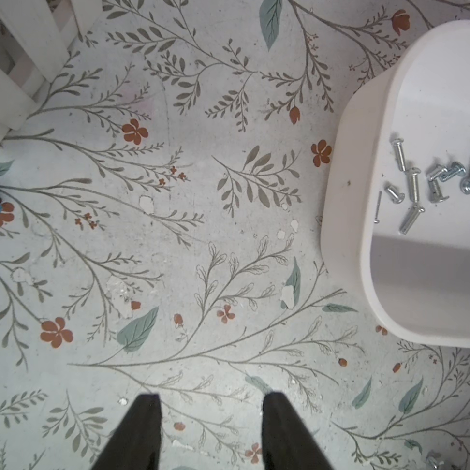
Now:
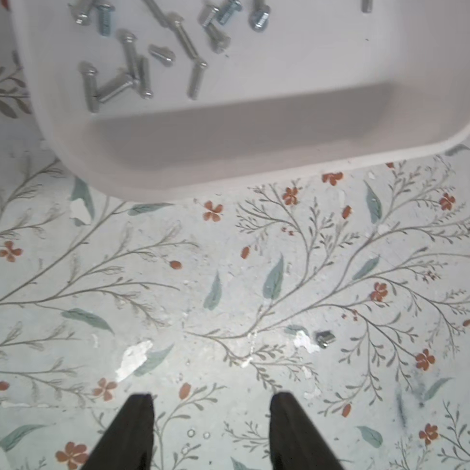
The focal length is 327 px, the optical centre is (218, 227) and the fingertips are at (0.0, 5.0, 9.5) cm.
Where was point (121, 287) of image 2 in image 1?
[296, 369]
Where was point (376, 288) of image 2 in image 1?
out of view
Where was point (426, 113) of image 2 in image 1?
out of view
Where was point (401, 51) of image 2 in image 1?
out of view
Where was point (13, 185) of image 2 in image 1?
[247, 260]
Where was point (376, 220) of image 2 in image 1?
out of view
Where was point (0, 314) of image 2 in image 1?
[200, 364]
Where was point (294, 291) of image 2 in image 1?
[422, 411]
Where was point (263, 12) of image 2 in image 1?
out of view
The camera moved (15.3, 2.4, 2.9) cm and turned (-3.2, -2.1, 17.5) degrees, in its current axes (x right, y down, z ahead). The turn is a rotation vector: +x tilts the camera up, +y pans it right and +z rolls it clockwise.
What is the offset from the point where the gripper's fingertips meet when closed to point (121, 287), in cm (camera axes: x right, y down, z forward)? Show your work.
Same point in image 1: (296, 369)
Lens distortion: small
Corrected for the turn = (296, 369) rotated by (3.2, 2.1, -17.5) degrees = (343, 318)
Disparity in x = 343 - 121 = 222 px
Pixels from centre = 343 - 218 = 125 px
Depth = (focal length * move right - pixels from centre * move ahead) / disparity = (327 * 15.3 - 125 * 2.9) / 222 = (5003.1 - 362.5) / 222 = 4640.6 / 222 = 20.9 cm
Right of the camera: about -6.2 cm
Down from the camera: about 3.6 cm
From the fingertips = (right, down, depth) - fingertips = (-6.2, 3.6, 20.9) - (0.0, 5.0, 9.5) = (-6.2, -1.4, 11.4) cm
Between the fingers? no
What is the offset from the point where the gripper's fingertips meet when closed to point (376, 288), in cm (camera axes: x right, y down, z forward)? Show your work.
Same point in image 1: out of view, so can't triangulate
Estimated depth: about 24.8 cm
Right of the camera: about 12.1 cm
Down from the camera: about 4.3 cm
From the fingertips = (right, down, depth) - fingertips = (12.1, 4.3, 24.8) - (0.0, 5.0, 9.5) = (12.1, -0.7, 15.3) cm
Between the fingers? no
